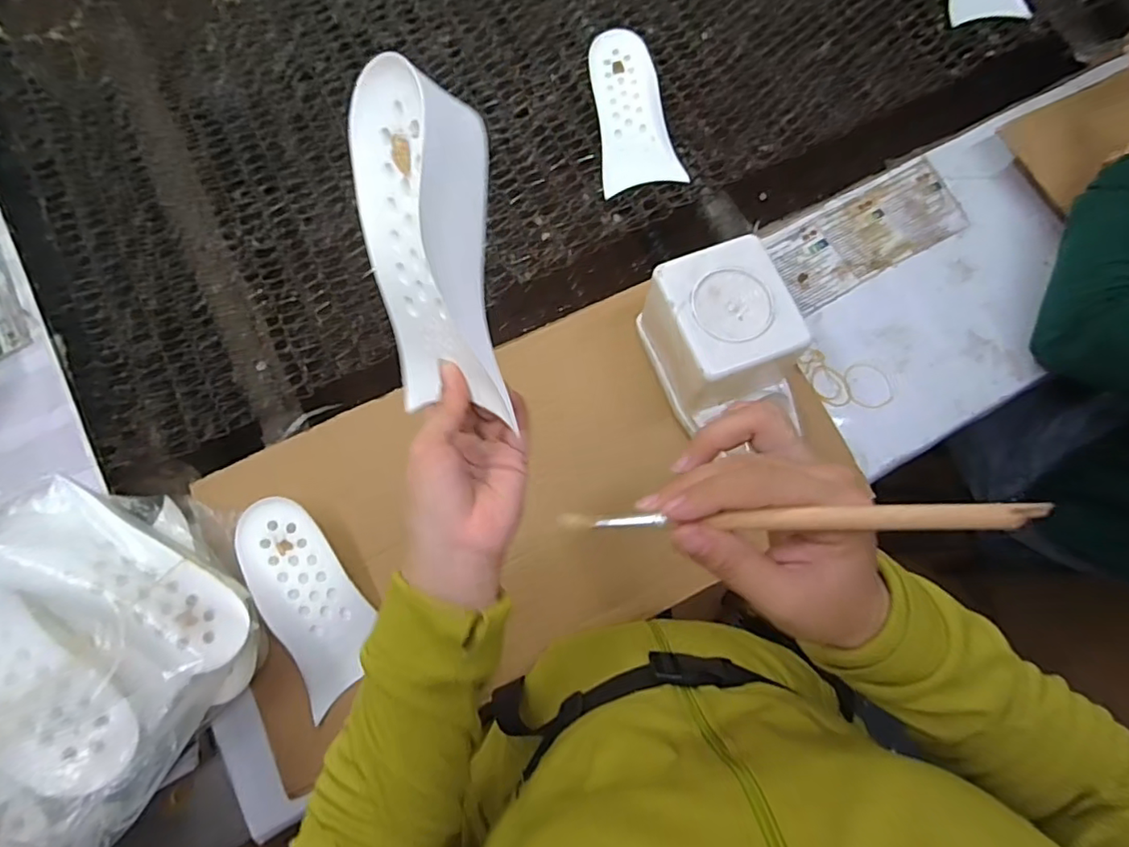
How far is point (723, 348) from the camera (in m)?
0.470
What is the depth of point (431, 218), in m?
0.278
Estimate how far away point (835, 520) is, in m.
0.221
